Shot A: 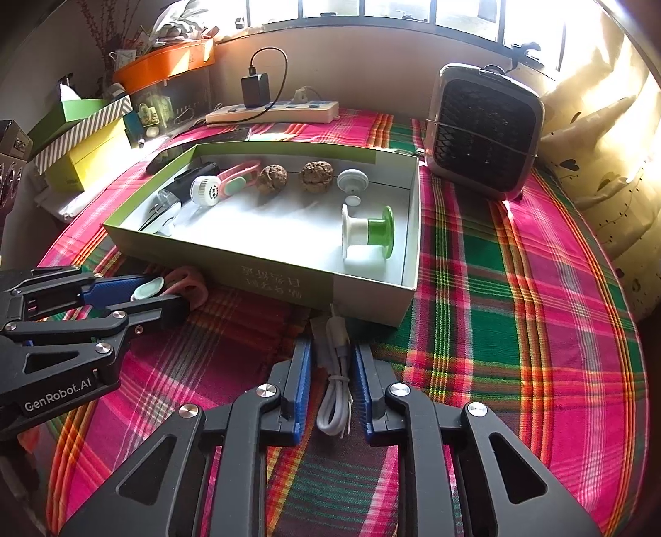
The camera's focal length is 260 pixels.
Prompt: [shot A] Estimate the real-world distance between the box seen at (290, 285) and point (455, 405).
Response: Measured in 3D, the distance from the box seen at (290, 285) to point (455, 405) is 4.2 inches.

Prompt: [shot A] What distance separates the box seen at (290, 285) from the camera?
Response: Along the camera's viewing axis, the box seen at (290, 285) is 5.1 inches out.

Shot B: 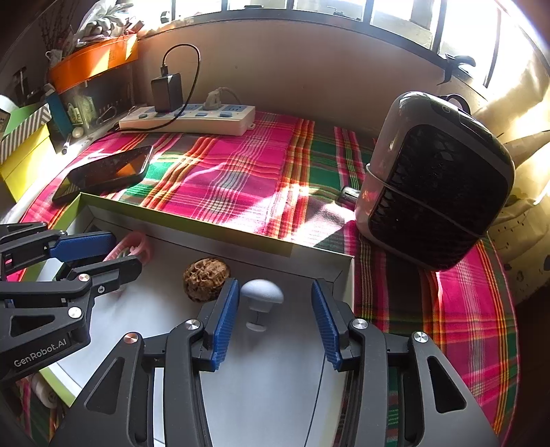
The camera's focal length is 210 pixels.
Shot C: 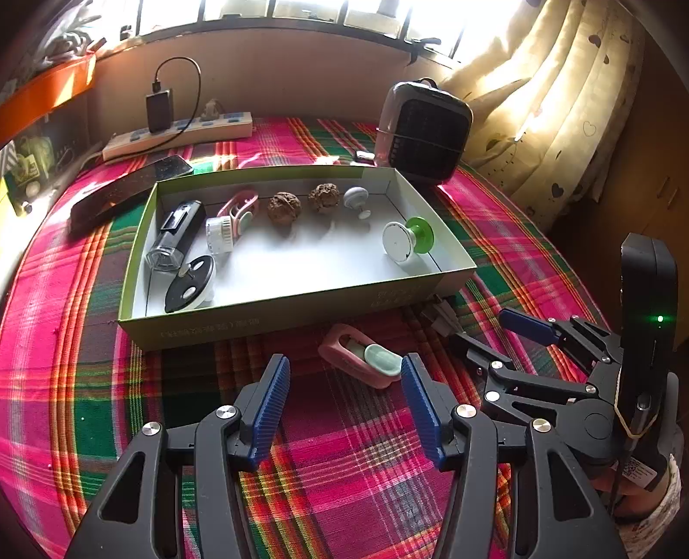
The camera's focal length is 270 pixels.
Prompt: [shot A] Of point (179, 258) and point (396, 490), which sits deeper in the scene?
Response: Given point (179, 258) and point (396, 490), the farther one from the lens is point (179, 258).

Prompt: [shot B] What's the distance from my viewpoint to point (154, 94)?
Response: Point (154, 94) appears at a camera distance of 10.2 inches.

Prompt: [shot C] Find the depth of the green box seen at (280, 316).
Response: The camera sees the green box seen at (280, 316) at a depth of 5.7 inches.

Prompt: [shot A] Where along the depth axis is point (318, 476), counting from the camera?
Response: Looking through the camera, point (318, 476) is about 3.4 inches away.

